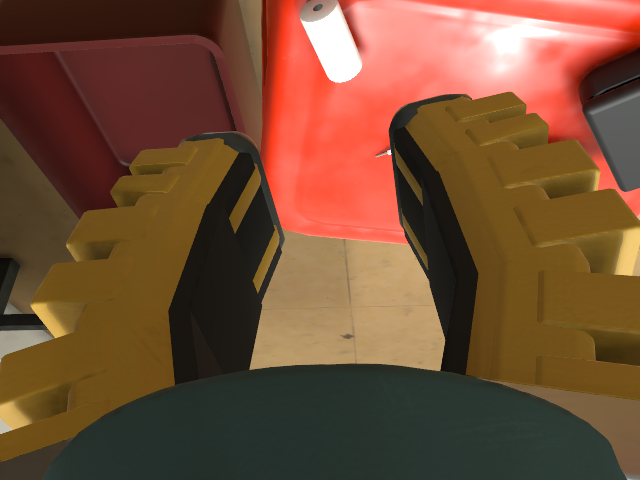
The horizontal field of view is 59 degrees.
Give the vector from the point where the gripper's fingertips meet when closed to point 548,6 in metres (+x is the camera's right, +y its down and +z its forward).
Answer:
(0.102, -0.100, 0.139)

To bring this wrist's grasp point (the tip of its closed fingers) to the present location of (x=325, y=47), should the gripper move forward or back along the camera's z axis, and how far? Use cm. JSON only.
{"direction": "forward", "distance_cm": 13.8}

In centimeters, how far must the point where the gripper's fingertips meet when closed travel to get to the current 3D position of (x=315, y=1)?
16.8

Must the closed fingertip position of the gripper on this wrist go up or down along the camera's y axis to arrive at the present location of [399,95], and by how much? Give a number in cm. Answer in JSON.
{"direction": "up", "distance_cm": 7.1}

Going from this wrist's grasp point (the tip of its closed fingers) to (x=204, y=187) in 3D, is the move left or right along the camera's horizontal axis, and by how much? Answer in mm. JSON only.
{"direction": "left", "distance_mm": 24}

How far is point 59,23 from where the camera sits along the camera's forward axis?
66.3cm

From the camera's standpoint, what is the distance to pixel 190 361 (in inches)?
2.97

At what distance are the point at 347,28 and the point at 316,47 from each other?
0.054ft

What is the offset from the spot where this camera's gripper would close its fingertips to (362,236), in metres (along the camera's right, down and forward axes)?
(0.029, 0.004, 0.305)

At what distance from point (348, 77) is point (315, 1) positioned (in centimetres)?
3.8

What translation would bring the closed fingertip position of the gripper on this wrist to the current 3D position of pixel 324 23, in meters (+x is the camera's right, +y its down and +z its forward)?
(-0.001, -0.088, 0.128)

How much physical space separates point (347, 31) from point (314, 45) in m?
0.016

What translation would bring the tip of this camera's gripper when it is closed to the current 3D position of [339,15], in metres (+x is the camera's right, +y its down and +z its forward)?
(0.006, -0.092, 0.130)

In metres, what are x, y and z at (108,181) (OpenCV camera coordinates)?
(-0.381, -0.105, 1.011)

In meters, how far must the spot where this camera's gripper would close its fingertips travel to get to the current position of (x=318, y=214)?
0.282

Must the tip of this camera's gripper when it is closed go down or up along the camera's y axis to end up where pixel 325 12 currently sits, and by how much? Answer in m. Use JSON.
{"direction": "up", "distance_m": 0.093}

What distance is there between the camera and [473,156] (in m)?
0.094

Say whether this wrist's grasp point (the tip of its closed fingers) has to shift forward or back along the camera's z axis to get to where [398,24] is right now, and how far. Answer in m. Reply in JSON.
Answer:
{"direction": "forward", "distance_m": 0.148}

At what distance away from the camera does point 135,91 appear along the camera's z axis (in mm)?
909

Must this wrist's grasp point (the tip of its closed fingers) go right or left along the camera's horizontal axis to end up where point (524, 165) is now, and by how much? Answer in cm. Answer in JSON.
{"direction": "right", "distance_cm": 3.0}
